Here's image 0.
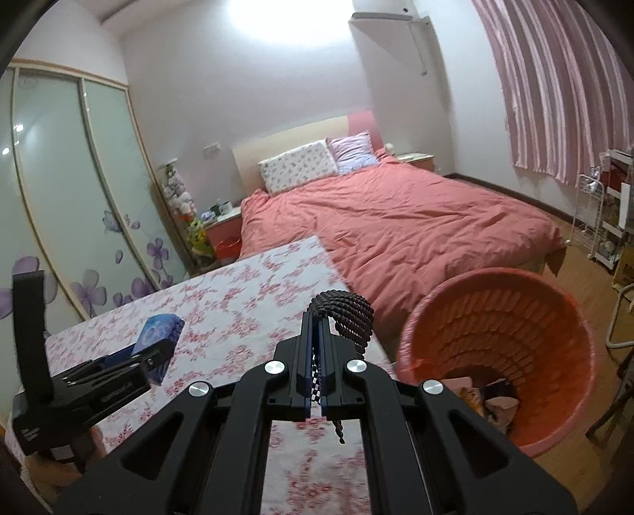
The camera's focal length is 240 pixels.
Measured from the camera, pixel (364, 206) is 1.3 m away.
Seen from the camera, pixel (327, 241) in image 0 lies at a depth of 1.0 m.
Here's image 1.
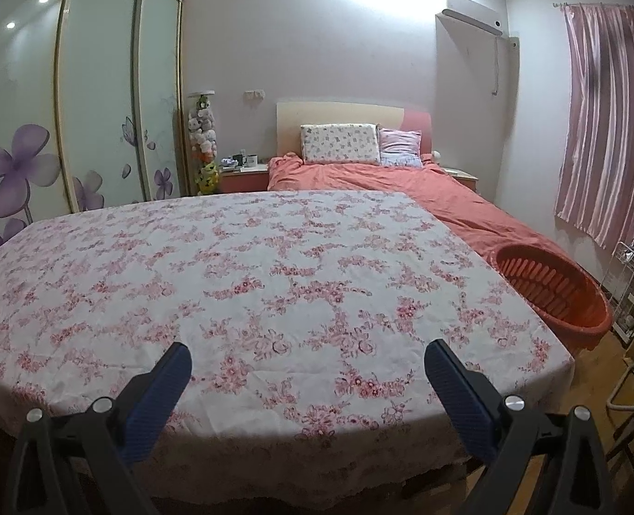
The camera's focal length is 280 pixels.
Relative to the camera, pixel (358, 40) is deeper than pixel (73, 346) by 1.8 m.
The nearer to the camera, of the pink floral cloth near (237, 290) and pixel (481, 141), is the pink floral cloth near (237, 290).
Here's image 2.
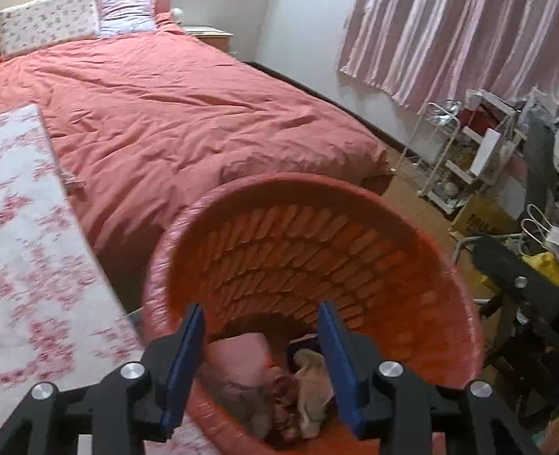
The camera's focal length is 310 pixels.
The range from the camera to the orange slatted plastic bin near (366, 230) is 0.3 m.
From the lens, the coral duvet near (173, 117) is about 0.8 m away.
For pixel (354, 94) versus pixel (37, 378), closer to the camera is pixel (37, 378).
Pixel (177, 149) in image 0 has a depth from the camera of 1.9 m.
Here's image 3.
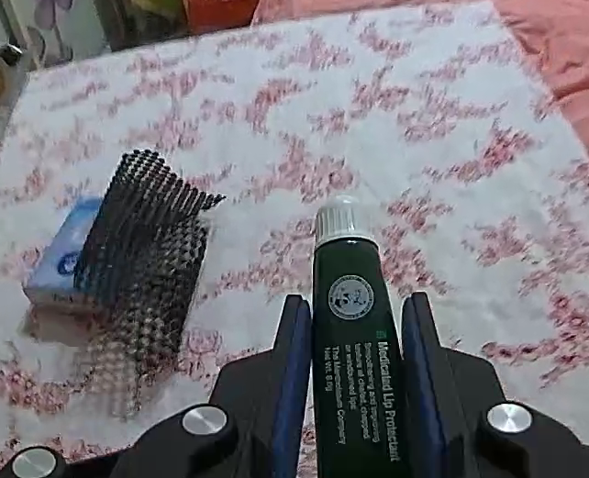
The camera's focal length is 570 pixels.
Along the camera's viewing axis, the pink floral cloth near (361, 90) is 0.4 m out.
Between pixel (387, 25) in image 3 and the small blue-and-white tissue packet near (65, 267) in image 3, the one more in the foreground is the small blue-and-white tissue packet near (65, 267) in image 3.
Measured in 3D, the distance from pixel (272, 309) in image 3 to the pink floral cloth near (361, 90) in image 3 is 0.2 m.
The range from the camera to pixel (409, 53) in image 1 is 2.0 m.
